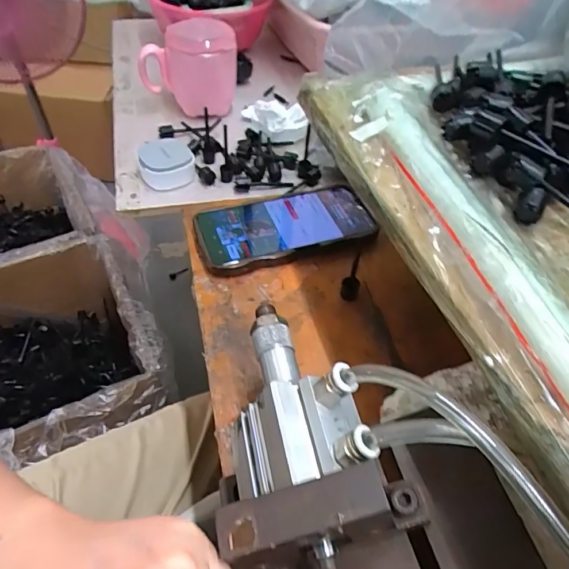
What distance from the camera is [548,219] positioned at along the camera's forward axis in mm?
251

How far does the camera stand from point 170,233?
1310 millimetres

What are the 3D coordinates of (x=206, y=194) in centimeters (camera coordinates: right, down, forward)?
(-8.0, -9.3, 46.4)

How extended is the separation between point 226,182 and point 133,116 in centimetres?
18.9

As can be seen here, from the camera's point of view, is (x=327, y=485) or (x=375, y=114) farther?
(x=375, y=114)

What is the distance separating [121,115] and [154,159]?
0.14 metres

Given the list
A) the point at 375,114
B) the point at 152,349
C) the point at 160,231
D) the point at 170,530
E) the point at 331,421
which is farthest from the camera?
the point at 160,231

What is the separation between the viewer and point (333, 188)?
461 mm

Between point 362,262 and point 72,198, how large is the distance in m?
0.67

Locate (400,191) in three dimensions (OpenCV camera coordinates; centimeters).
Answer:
(6.7, -5.4, 26.2)

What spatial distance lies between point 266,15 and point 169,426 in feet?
1.86

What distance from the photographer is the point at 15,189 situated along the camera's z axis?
964mm

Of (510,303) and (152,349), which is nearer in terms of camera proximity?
(510,303)

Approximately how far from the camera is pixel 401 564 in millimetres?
220

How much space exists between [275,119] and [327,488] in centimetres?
41.8

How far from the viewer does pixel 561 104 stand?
0.28 m

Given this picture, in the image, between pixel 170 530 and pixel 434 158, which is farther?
pixel 434 158

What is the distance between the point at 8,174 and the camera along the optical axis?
0.95 meters

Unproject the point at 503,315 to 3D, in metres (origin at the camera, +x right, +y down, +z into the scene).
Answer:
(0.094, 0.013, 0.194)

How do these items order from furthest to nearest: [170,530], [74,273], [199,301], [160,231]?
[160,231], [74,273], [199,301], [170,530]

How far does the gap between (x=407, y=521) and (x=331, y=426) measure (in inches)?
2.27

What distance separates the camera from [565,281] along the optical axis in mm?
220

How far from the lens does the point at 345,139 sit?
301 mm
